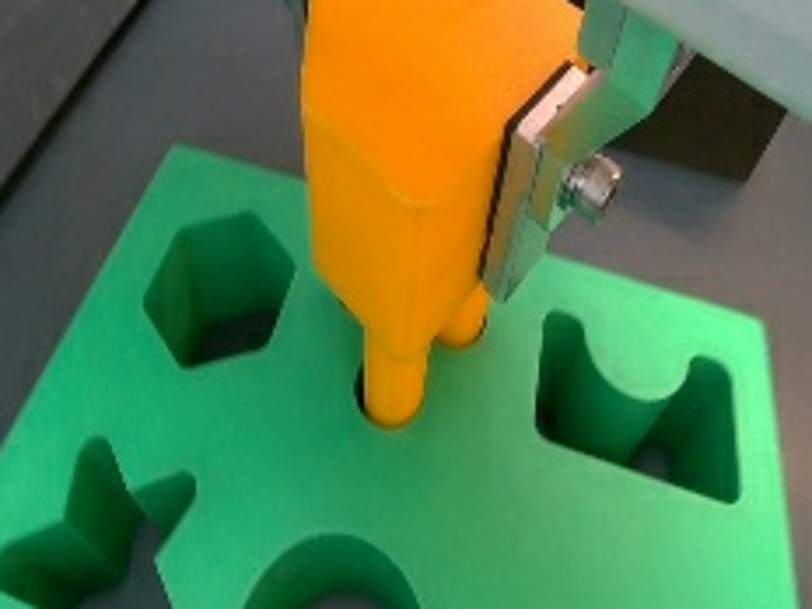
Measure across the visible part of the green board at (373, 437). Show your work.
True size ~ 23.6 cm
Opposite edges: (8, 437), (775, 437)
Size in pixels = 775 - 8 = 767 px
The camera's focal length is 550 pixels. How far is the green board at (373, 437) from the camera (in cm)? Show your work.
Distance = focal length * true size / size in pixels = 550 * 23.6 / 767 = 16.9 cm
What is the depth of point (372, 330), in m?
0.138
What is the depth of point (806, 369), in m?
0.236
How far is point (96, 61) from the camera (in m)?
0.324
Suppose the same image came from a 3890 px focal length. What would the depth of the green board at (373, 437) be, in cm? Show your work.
Distance = focal length * true size / size in pixels = 3890 * 23.6 / 767 = 119.7 cm
